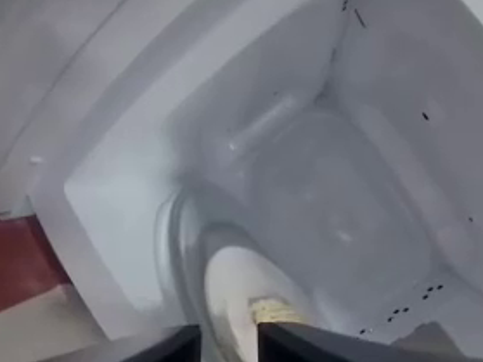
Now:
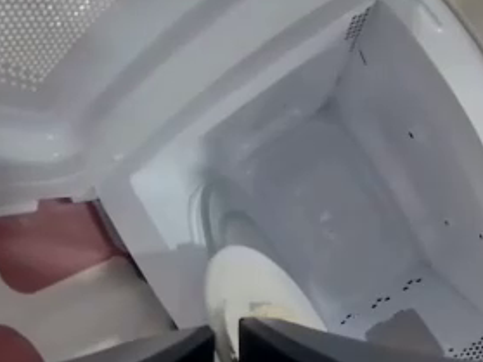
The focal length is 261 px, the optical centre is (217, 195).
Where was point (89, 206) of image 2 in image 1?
[28, 224]
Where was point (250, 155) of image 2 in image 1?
[239, 155]
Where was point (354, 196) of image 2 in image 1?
[361, 195]
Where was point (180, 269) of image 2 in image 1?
[129, 305]
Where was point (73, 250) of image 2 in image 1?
[1, 279]
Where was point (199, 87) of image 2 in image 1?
[129, 50]
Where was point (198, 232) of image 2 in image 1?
[165, 253]
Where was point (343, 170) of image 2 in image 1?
[347, 166]
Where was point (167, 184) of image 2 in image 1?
[121, 191]
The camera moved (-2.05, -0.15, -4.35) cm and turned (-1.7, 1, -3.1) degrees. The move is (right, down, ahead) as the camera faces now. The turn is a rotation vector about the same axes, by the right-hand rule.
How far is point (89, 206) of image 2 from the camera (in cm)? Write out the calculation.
Match in image 1: (28, 224)
Lens distortion: too large to triangulate
Depth by eye ≈ 17.0 cm
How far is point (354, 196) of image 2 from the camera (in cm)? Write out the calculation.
Match in image 1: (361, 195)
Lens distortion: too large to triangulate
Depth by eye ≈ 34.3 cm
